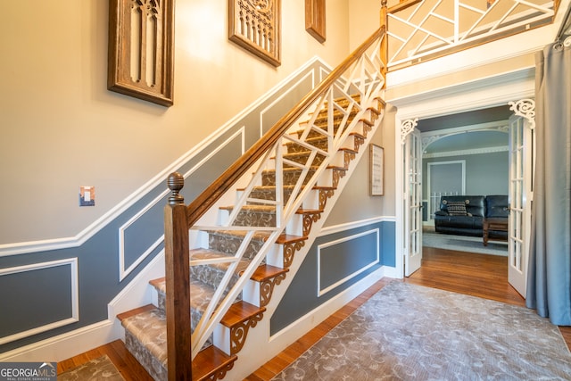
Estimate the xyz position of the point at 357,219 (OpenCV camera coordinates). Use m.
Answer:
(0.77, 0.32, 2.70)

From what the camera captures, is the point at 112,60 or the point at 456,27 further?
the point at 456,27

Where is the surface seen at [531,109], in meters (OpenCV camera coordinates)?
(2.35, -0.78, 2.40)

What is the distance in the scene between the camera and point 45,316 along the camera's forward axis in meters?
1.54

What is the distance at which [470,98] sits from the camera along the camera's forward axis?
269cm

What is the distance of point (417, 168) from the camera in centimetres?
370

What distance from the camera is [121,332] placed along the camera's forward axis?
71.1 inches

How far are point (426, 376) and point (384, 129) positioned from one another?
2.65 metres

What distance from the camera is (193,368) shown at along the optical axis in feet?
4.18

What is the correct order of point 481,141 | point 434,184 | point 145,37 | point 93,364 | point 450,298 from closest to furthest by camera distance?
point 93,364 < point 145,37 < point 450,298 < point 481,141 < point 434,184

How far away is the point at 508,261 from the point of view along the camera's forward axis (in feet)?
10.1

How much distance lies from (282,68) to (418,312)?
3094 mm

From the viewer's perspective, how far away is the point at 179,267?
42.9 inches

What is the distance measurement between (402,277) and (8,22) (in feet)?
13.4

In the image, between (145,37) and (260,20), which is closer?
(145,37)

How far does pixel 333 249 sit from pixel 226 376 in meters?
1.30

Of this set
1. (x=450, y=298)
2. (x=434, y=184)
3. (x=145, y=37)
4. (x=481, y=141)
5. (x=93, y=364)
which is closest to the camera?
(x=93, y=364)

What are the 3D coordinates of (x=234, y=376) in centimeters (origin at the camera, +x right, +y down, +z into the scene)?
(-29, 105, 142)

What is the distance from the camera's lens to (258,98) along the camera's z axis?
9.35 ft

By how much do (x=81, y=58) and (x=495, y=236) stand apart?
7.11 m

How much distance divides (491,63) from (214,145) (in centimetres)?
282

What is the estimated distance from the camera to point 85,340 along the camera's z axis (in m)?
1.66

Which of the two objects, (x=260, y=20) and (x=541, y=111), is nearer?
(x=541, y=111)
